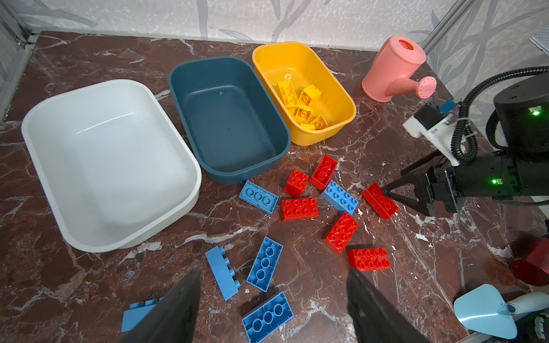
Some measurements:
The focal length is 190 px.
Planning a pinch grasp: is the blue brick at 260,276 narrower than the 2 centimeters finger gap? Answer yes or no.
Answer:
No
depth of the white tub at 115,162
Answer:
32.1 centimeters
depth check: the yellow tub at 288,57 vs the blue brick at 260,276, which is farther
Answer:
The yellow tub
